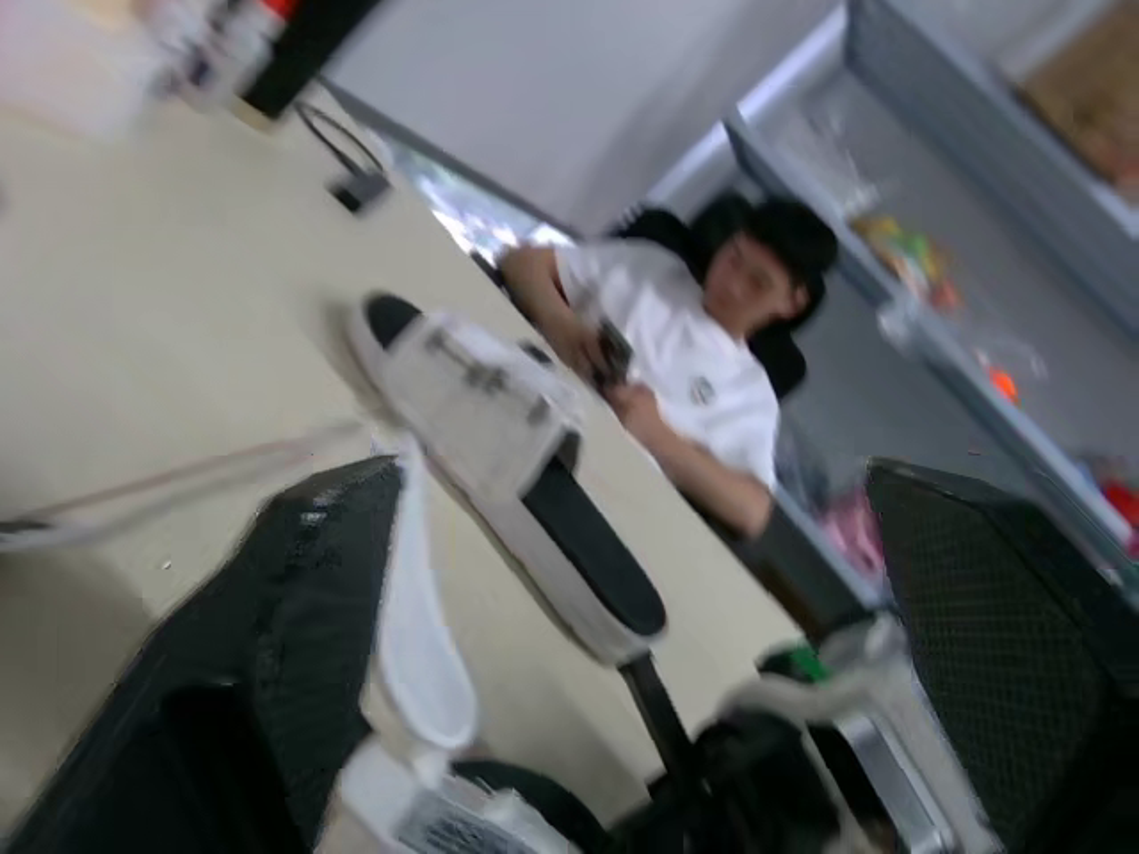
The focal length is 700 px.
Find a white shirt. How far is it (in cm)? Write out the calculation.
Position in the image: (714, 392)
Edge pixels: (595, 244), (773, 466)
Size in pixels = √((773 − 595)² + (466 − 244)²) = 285 px
Actual size ≈ 51.4 cm
Depth = focal length × actual size / size in pixels = 700 × 51.4 / 285 = 126.2 cm
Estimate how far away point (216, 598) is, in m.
0.07
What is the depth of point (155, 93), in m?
0.39
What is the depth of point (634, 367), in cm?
119.5
